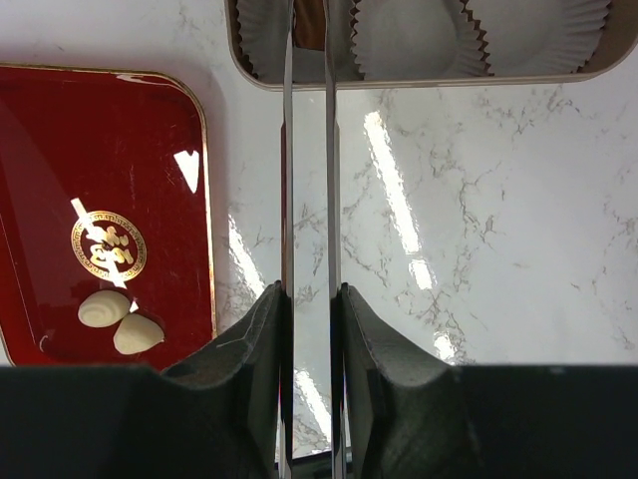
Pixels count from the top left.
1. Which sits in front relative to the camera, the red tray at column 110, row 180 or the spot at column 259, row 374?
the spot at column 259, row 374
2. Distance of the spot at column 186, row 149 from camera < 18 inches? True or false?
true
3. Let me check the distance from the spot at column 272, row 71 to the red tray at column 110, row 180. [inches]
5.4 inches
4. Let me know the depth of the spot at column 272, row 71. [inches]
8.3 inches
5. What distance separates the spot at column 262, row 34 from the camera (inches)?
8.4 inches
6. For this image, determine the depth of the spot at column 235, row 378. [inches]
2.5 inches
